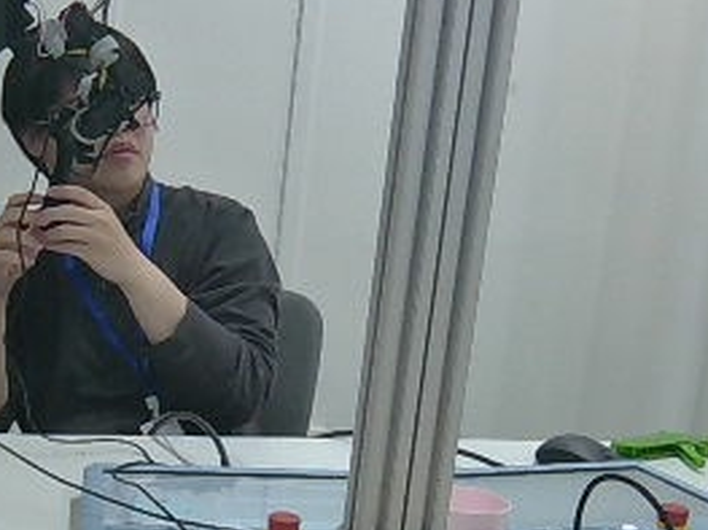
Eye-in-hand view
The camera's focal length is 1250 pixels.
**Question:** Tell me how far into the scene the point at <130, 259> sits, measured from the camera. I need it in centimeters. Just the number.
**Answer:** 142.7

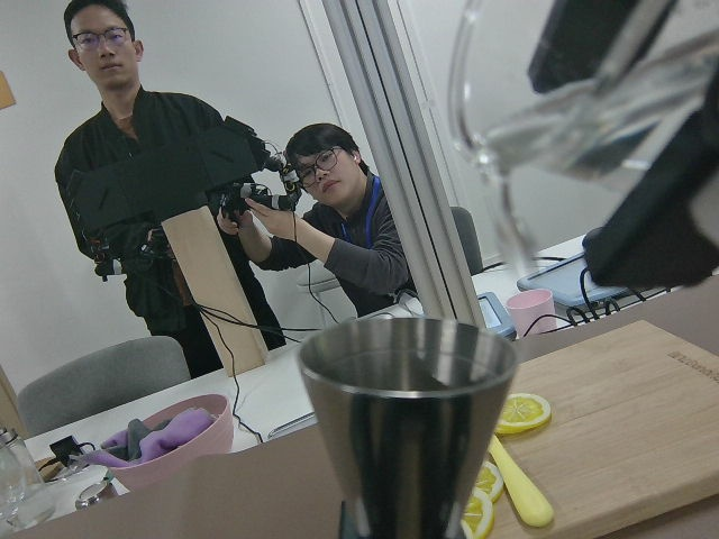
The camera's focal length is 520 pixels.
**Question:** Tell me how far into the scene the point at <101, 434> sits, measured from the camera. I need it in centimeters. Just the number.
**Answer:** 123.9

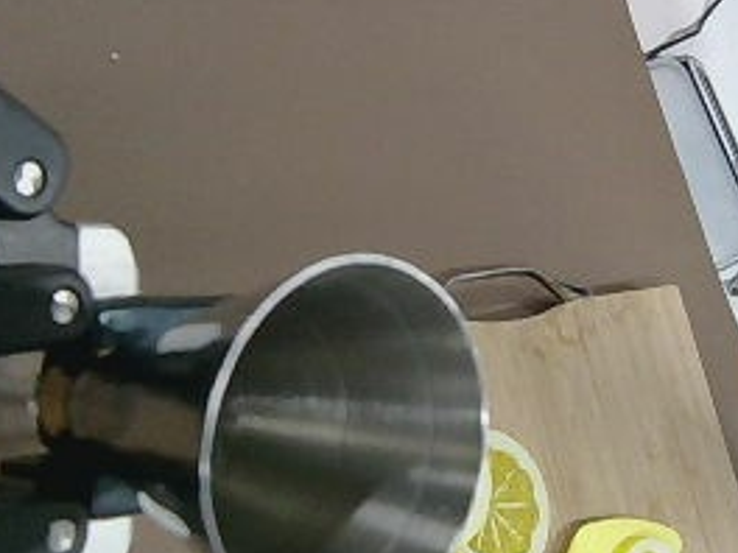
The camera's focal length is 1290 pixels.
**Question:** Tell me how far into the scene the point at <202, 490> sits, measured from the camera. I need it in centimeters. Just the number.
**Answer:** 15.6

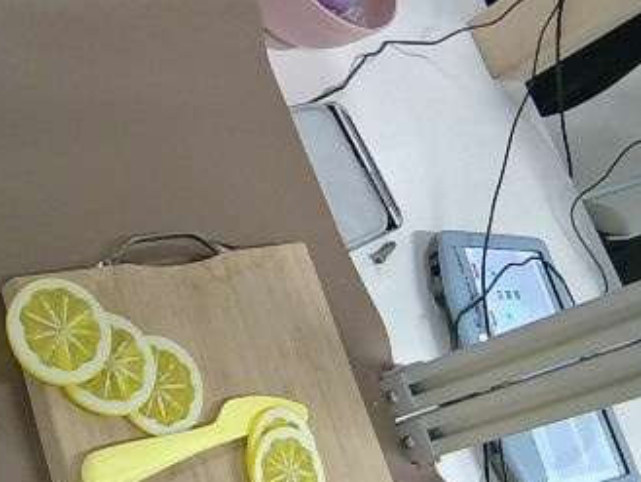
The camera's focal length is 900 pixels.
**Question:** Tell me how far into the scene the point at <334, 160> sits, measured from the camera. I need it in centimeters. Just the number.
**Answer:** 88.1

